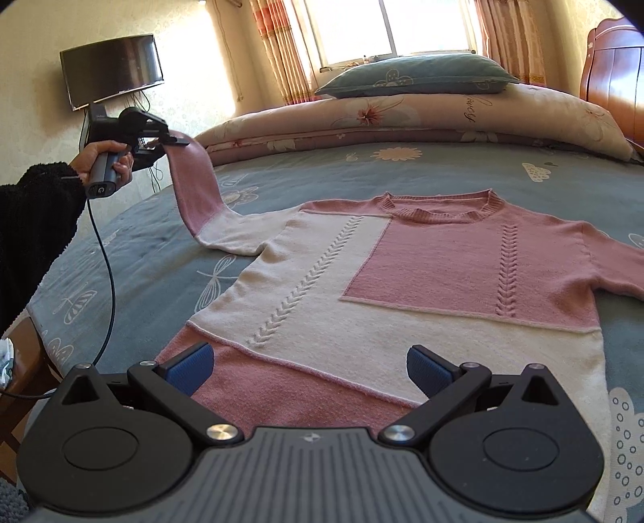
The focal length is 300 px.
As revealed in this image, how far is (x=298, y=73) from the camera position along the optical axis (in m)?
2.236

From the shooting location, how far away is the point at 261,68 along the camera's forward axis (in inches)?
94.39

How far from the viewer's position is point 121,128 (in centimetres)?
34.6

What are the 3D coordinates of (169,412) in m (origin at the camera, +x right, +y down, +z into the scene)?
(-0.035, 0.033, 0.062)

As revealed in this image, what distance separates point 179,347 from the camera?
1.040 ft

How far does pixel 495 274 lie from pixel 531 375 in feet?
0.846

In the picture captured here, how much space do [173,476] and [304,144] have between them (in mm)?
1158

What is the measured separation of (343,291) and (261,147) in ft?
3.355

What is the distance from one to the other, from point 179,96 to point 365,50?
5.296 feet

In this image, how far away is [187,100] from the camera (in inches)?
74.29

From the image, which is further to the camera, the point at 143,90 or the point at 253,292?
the point at 143,90

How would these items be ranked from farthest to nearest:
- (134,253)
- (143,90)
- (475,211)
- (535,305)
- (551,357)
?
(143,90)
(134,253)
(475,211)
(535,305)
(551,357)

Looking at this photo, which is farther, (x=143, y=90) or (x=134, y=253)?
(x=143, y=90)

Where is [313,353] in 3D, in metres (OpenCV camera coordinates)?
(0.002, 0.070, 0.267)

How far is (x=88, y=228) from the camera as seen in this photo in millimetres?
1410

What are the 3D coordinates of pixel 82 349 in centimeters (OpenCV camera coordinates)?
(-36.8, 11.8, 37.0)

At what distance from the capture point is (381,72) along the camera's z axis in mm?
858

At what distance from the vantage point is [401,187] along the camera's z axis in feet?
1.855

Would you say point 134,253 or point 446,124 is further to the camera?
point 446,124

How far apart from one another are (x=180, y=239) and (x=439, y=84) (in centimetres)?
89.6

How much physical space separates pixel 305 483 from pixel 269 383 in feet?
0.714

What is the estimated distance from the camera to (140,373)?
7.8 cm

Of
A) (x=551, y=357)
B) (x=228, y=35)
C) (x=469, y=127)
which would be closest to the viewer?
(x=551, y=357)
